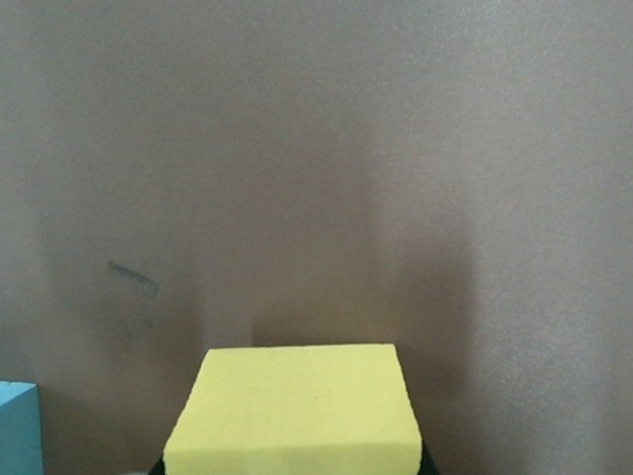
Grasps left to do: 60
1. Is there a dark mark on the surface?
Yes, on the left side
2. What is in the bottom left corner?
A light blue block
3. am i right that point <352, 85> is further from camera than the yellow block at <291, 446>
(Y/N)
Y
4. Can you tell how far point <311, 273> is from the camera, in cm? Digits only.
17.5
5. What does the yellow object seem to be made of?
It looks like painted wood or dense foam.
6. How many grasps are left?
There are 60 grasps left to do.
